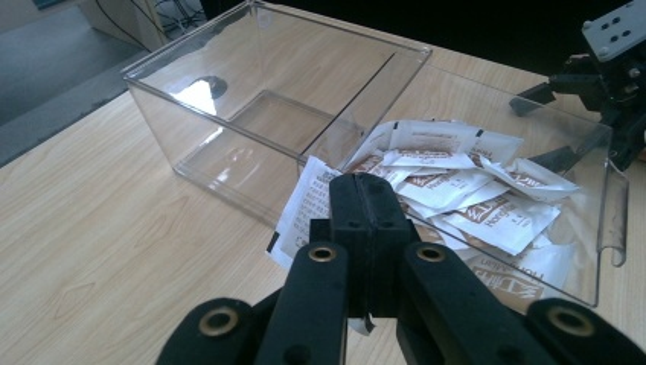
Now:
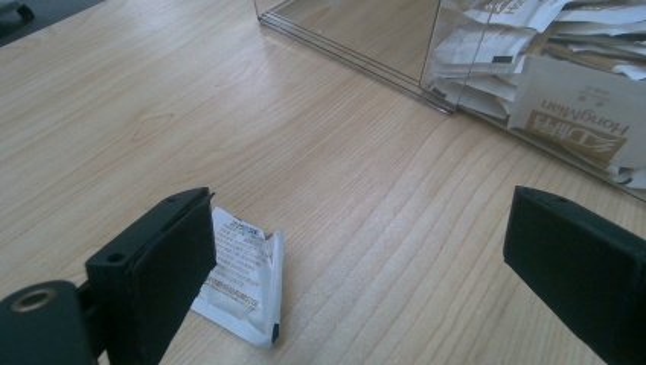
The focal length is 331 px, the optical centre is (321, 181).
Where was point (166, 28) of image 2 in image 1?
[88, 182]
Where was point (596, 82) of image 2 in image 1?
hidden
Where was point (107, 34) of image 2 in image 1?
[29, 193]
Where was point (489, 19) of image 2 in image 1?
hidden
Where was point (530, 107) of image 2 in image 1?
hidden
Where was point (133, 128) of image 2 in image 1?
[56, 303]
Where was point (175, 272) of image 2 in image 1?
on the gripper
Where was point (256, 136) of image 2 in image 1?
[170, 299]
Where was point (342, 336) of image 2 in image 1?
out of view
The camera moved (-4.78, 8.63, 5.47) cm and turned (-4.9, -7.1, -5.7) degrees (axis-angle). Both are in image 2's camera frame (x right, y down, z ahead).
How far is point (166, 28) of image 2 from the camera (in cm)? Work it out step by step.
Match in image 1: (88, 182)
Lens distortion: small
Without the rotation = (88, 182) rotated by (4.9, 7.1, 5.7) degrees = (146, 135)
Shift in y = 135 − 28 = 107 px
Pixels from centre = 135 − 181 = -46 px
Depth = (focal length × move down − pixels from centre × move ahead) ÷ shift = (331 × 8.63 − (-46) × 5.47) ÷ 107 = (2856.53 − (-251.62)) ÷ 107 = 3108.15 ÷ 107 = 29.0 cm
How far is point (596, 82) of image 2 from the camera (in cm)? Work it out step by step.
Match in image 1: hidden, so can't triangulate
Depth by eye ≈ 15.1 cm
